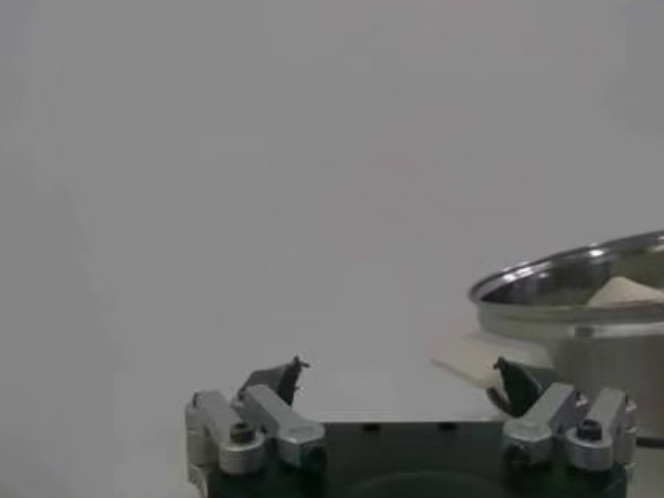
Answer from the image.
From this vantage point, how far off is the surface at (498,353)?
Around 294mm
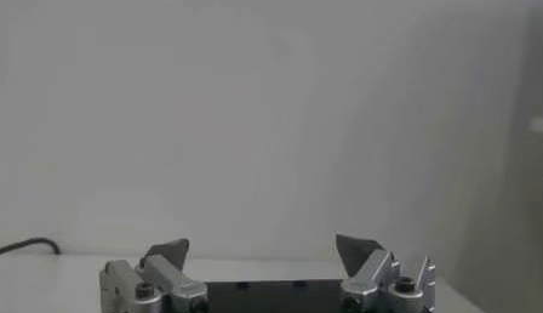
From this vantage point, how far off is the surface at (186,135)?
Around 543mm
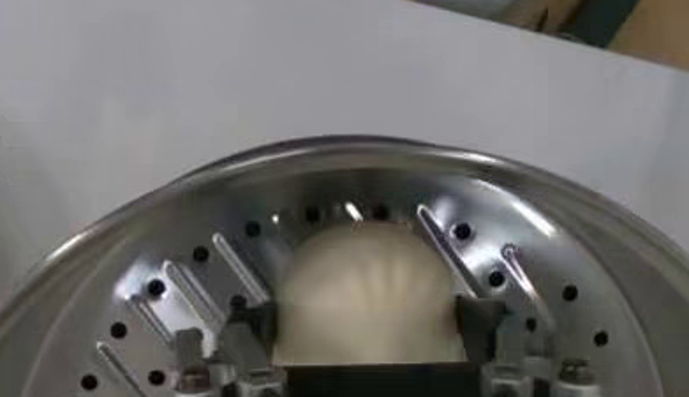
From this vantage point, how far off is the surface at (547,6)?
Around 1135mm
